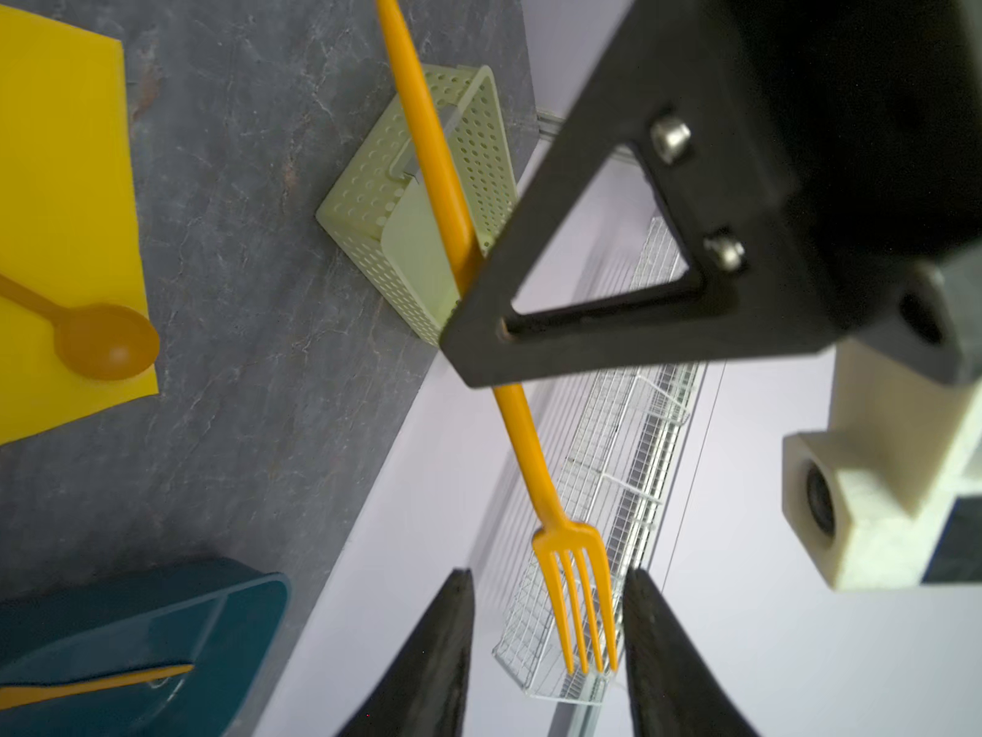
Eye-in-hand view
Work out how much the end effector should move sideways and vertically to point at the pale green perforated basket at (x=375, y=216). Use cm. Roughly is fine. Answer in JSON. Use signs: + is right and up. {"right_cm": -14, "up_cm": 3}
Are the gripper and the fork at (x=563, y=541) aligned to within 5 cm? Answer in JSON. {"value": true}
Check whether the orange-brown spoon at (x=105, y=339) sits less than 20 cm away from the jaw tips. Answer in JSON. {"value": false}
